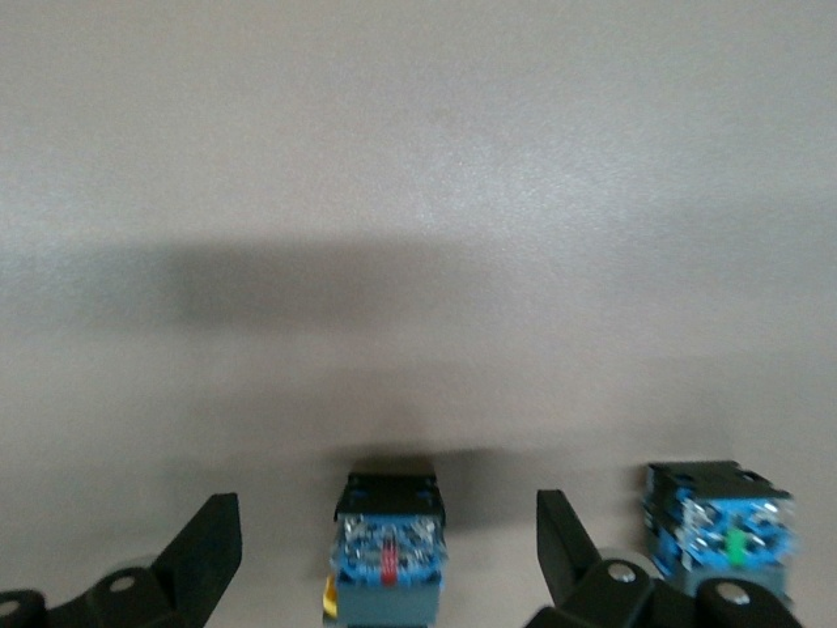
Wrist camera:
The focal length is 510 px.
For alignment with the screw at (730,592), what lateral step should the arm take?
About 0.068 m to the right, I think.
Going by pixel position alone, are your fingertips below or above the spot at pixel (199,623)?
In the image, the fingertips are above the spot at pixel (199,623).
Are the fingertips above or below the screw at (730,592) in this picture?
The fingertips appear above the screw at (730,592) in the picture.
